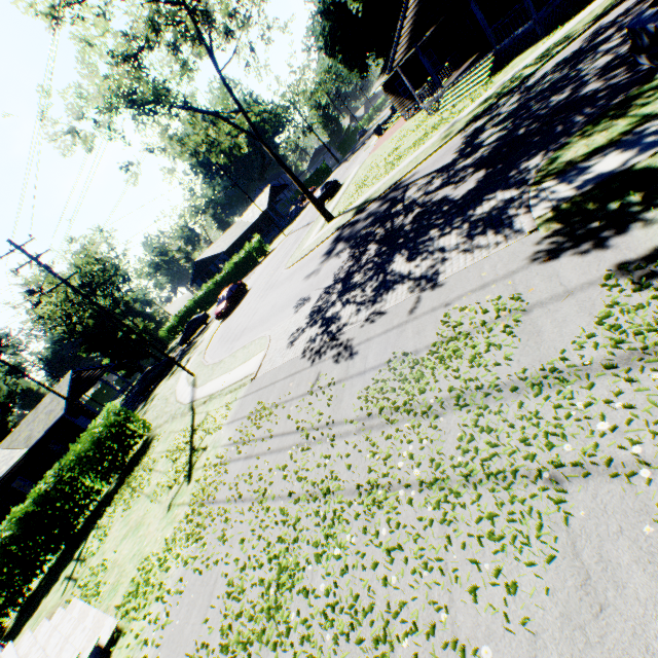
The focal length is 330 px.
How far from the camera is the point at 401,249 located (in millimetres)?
10789

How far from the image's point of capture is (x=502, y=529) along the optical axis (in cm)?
338

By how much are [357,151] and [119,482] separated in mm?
61212

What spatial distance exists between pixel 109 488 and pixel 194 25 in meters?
25.4

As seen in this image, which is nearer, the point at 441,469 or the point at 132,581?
the point at 441,469

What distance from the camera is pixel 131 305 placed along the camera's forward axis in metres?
74.6

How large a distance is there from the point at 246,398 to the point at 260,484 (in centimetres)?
483

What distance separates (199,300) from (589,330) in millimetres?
56690

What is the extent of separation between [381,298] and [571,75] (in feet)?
32.4

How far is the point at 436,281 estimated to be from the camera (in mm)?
7840

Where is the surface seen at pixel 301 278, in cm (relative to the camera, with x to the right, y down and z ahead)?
(-157, -294, 1898)

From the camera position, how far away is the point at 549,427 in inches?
148

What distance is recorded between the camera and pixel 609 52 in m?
9.77

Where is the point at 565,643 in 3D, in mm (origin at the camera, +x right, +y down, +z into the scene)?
(1861, 2467, 2584)

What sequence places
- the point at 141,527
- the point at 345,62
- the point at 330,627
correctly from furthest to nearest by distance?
1. the point at 345,62
2. the point at 141,527
3. the point at 330,627

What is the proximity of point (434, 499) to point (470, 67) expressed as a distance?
2725 cm

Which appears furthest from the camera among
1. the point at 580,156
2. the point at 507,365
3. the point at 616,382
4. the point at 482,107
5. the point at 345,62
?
the point at 345,62

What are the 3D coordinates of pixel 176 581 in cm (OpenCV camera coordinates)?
(-325, 538, 701)

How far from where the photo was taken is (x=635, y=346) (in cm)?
370

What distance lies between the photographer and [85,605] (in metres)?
9.02

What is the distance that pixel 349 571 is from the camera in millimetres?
4324

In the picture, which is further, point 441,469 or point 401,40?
point 401,40

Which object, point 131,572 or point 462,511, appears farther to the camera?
point 131,572
